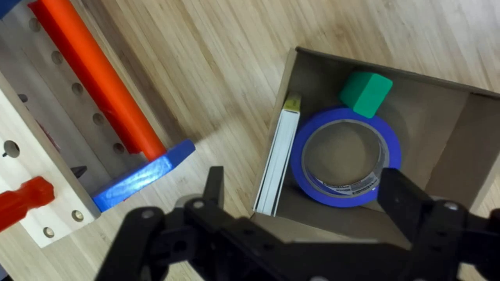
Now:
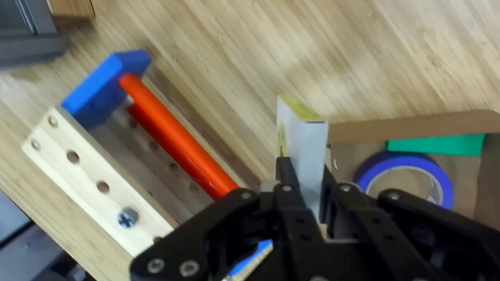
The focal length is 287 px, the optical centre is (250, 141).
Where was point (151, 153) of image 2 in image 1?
[53, 66]
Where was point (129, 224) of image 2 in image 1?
out of view
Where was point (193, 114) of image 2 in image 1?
[110, 25]
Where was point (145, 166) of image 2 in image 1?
[43, 83]
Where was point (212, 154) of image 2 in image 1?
[126, 81]
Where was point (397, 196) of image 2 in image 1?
on the gripper
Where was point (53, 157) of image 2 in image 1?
out of view
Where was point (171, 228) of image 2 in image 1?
[29, 133]
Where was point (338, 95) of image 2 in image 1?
[278, 27]
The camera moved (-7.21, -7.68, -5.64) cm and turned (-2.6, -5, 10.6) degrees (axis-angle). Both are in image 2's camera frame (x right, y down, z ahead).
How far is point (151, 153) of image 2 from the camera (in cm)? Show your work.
Same point in image 1: (53, 66)
Lens distortion: small
Without the rotation = (53, 66) rotated by (2.6, 5, -10.6) degrees = (75, 90)
Shift in x = 75 - 151 = -76 px
Pixels from centre = 75 - 250 = -175 px
Depth = (focal length · move right - pixels from centre · move ahead) / shift = (287 · (-7.21) - (-175) · (-5.64)) / (-76) = (-2069.27 - 987) / (-76) = -3056.27 / (-76) = 40.2 cm
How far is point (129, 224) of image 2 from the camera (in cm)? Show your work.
Same point in image 1: out of view, so can't triangulate
Depth by eye ≈ 29.3 cm
